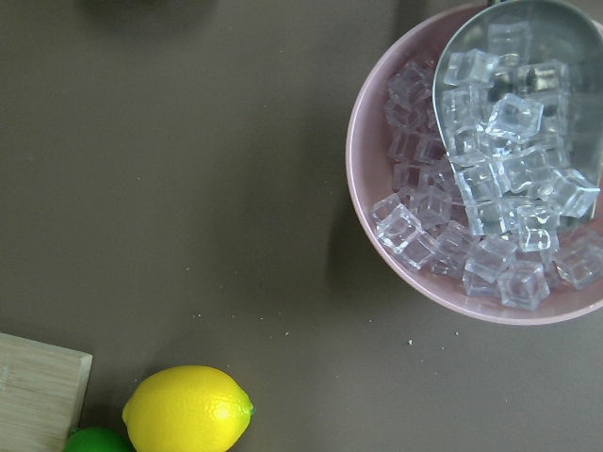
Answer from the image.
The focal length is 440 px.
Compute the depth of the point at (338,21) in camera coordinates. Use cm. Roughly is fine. The camera is 38cm from the point at (338,21).
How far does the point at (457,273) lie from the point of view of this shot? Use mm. Roughly 313mm.
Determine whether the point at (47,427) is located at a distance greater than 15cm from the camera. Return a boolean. True
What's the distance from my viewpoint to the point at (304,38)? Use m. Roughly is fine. About 0.38m.
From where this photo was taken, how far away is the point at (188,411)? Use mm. Around 296mm.
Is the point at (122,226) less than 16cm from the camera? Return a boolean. False
